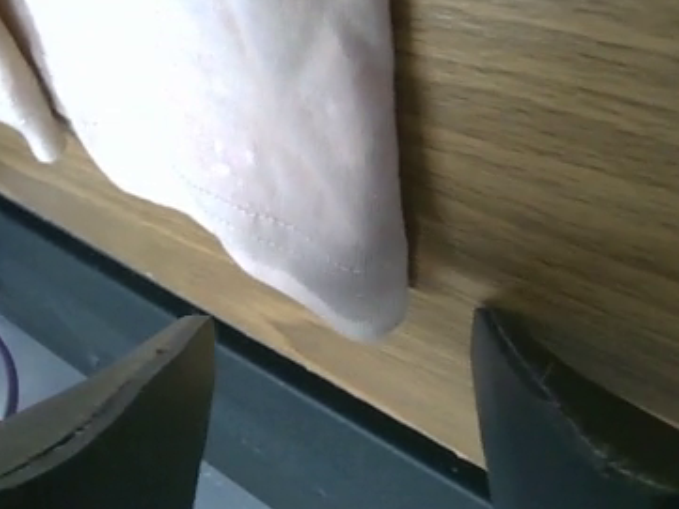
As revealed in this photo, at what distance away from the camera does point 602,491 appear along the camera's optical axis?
0.067 m

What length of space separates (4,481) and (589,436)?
0.196ft

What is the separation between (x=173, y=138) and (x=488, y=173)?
0.244ft

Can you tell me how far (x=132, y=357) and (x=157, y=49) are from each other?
0.223ft

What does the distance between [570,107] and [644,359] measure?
0.052 m

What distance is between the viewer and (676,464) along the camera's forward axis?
7.2 cm

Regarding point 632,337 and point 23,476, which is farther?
point 632,337

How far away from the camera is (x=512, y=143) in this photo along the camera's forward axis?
118mm

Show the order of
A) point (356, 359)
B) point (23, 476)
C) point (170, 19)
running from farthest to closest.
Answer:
point (356, 359)
point (170, 19)
point (23, 476)

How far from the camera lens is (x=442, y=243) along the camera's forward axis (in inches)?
5.81

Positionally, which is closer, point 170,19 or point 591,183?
point 591,183

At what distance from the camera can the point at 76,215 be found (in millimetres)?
292

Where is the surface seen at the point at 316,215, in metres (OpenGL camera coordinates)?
(-0.004, 0.008, -0.145)

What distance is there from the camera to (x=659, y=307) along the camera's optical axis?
0.120 meters

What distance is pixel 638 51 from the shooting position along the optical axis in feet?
0.305

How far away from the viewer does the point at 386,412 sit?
0.219 meters

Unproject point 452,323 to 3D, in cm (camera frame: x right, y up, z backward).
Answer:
(2.5, -1.5, -16.5)

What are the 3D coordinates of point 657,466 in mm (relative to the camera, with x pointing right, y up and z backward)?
(31, -21, -72)

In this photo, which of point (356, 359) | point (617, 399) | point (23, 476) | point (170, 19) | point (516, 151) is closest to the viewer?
point (23, 476)

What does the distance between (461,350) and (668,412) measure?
0.048 metres

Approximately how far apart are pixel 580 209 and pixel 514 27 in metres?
0.032

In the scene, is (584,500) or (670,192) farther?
(670,192)

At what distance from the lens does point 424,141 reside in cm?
13.1
